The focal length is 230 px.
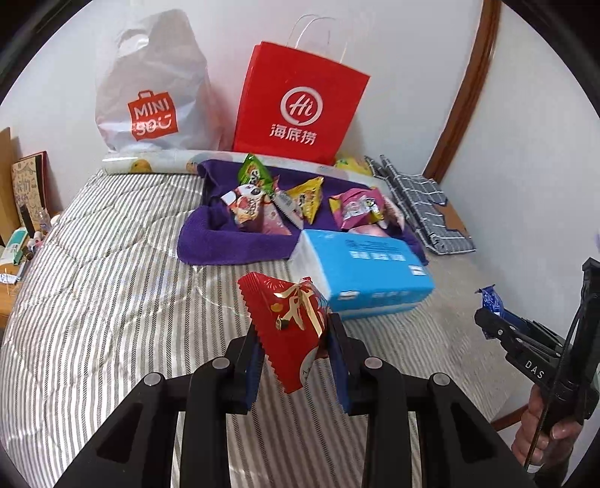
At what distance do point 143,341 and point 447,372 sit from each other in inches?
12.96

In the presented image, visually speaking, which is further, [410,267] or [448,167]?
[448,167]

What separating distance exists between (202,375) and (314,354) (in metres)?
0.049

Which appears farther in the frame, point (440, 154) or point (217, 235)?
point (440, 154)

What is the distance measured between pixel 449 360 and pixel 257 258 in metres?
0.275

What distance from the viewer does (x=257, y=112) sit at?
0.370 metres

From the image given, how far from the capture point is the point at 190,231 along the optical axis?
21.7 cm

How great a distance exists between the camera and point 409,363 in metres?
0.214

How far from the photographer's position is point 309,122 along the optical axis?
40.3 centimetres

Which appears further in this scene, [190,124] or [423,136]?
[423,136]

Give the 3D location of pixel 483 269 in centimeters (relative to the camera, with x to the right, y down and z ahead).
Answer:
(57.9, 2.6, 53.4)

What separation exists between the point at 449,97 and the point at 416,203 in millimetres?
506

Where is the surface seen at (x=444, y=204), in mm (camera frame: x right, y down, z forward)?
(445, -169, 568)

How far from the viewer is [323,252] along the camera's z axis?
213 mm

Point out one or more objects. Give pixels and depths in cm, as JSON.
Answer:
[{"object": "blue tissue pack", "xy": [364, 270], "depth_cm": 21.2}, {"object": "white plastic bag", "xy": [154, 90], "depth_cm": 24.1}, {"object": "red snack packet", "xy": [291, 319], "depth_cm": 9.7}, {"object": "red paper bag", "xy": [300, 105], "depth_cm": 37.4}, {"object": "purple towel", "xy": [225, 244], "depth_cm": 22.7}]

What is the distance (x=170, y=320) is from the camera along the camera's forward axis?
17.9 centimetres

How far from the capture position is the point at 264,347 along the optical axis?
9.2cm

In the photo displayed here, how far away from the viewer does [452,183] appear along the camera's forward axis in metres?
0.641
